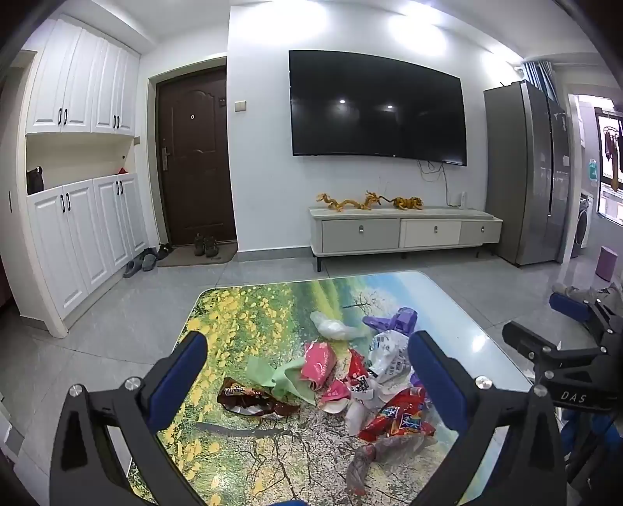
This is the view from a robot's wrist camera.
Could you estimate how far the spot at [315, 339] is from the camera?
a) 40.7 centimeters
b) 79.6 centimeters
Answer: a
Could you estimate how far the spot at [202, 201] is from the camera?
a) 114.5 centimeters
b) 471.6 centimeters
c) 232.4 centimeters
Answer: c
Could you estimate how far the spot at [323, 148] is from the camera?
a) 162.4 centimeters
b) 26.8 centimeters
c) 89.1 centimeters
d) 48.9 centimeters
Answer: a
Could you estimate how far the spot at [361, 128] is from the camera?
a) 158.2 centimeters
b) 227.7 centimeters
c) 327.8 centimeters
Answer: a
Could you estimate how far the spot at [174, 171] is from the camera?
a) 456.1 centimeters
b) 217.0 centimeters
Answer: b
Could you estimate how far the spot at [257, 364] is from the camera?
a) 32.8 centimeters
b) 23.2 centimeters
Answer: a
